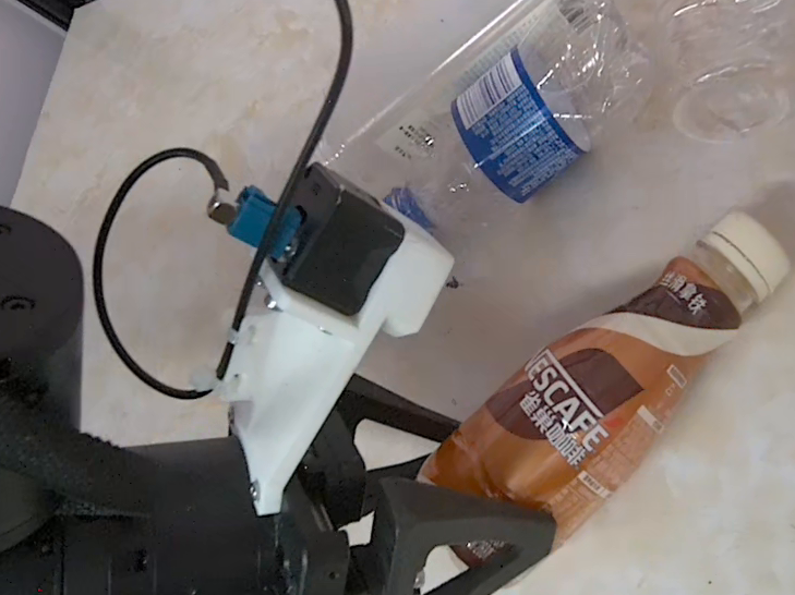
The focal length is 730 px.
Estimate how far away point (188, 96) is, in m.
0.583
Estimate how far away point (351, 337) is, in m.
0.213
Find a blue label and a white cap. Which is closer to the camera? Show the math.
Blue label: pixel (518, 144), depth ≈ 33.3 cm
White cap: pixel (736, 234), depth ≈ 29.0 cm
Comparison: 29.0 < 33.3
Closer: white cap
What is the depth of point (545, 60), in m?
0.329
